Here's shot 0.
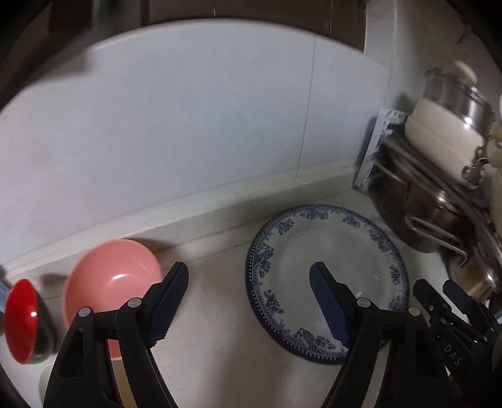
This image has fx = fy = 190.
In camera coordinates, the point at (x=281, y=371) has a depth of 13.1 centimetres.
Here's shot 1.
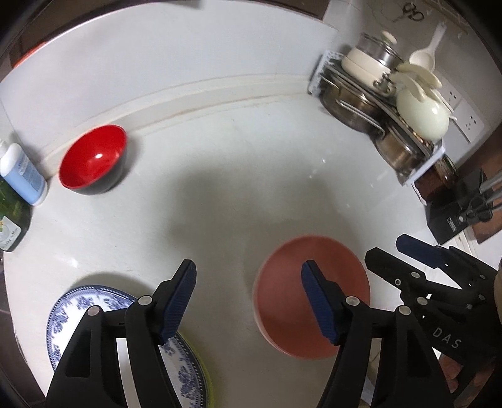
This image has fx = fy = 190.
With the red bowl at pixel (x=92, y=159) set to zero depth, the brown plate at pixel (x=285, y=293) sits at -5.5 centimetres.
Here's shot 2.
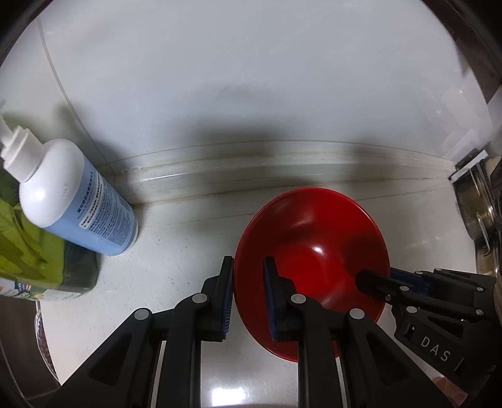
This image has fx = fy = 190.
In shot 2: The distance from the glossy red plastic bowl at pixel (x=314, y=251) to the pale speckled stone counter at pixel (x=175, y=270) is 12.7 centimetres.
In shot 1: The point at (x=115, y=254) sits 19.7 centimetres from the camera.
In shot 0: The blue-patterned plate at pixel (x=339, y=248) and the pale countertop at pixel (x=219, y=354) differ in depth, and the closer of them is the pale countertop.
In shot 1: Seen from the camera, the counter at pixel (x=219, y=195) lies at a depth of 26.4 centimetres.
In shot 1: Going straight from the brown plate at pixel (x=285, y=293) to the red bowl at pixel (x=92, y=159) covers 32.8 centimetres.
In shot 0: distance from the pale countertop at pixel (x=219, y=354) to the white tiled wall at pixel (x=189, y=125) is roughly 21.4 centimetres
